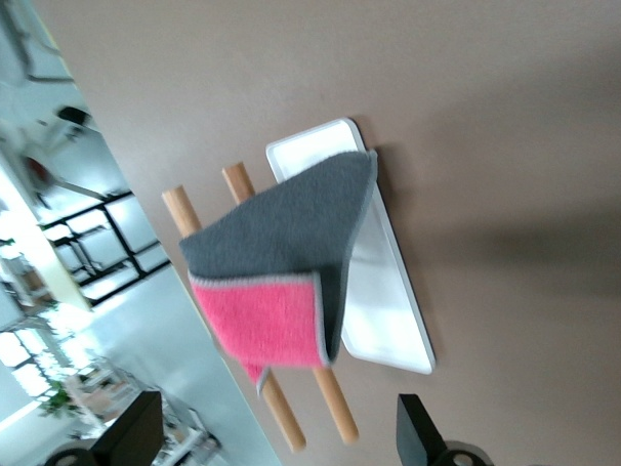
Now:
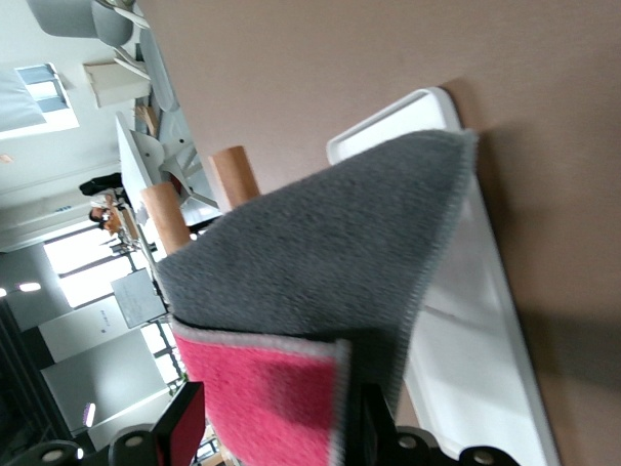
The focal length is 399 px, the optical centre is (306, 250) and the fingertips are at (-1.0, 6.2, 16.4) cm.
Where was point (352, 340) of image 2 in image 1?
[319, 270]
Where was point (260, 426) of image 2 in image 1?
[267, 332]
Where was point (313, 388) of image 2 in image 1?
[302, 300]
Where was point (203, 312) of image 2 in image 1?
[221, 268]
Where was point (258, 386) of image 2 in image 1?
[264, 307]
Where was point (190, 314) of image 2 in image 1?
[210, 271]
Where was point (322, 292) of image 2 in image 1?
[299, 246]
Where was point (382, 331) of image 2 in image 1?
[333, 264]
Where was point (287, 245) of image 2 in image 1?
[280, 221]
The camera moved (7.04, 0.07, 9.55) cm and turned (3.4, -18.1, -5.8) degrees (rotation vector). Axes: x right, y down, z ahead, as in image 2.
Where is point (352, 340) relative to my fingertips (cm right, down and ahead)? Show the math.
Same point in image 1: (319, 270)
Lens distortion: small
With the camera's turn undone = (319, 270) rotated by (-3.4, 18.1, 5.8) degrees = (448, 304)
Shift in x = 448 - 352 = 96 px
Pixels from centre = 448 - 306 = 142 px
Depth = (focal length × move right - pixels from centre × move ahead) / shift = (399 × 7.04 - 142 × 9.55) / 96 = (2808.96 - 1356.1) / 96 = 1452.86 / 96 = 15.1 cm
Right of the camera = (x - centre x) × depth / focal length = (352 - 306) × 15.1 / 399 = 1.7 cm
Down from the camera = (y - centre y) × depth / focal length = (340 - 250) × 15.1 / 399 = 3.4 cm
Offset = (right, down, depth) - fingertips = (1.7, 3.4, 15.1) - (-1.0, 6.2, 16.4) = (2.7, -2.8, -1.3) cm
Between the fingers? no
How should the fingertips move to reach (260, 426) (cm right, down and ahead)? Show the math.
Same point in image 1: (267, 332)
Lens distortion: small
With the camera's turn undone = (267, 332) rotated by (-3.4, 18.1, 5.8) degrees = (385, 361)
Shift in x = 385 - 260 = 125 px
Pixels from centre = 385 - 306 = 79 px
Depth = (focal length × move right - pixels from centre × move ahead) / shift = (399 × 7.04 - 79 × 9.55) / 125 = (2808.96 - 754.45) / 125 = 2054.51 / 125 = 16.4 cm
Right of the camera = (x - centre x) × depth / focal length = (260 - 306) × 16.4 / 399 = -1.9 cm
Down from the camera = (y - centre y) × depth / focal length = (426 - 250) × 16.4 / 399 = 7.2 cm
Offset = (right, down, depth) - fingertips = (-1.9, 7.2, 16.4) - (-1.0, 6.2, 16.4) = (-0.9, 1.0, 0.0) cm
Between the fingers? maybe
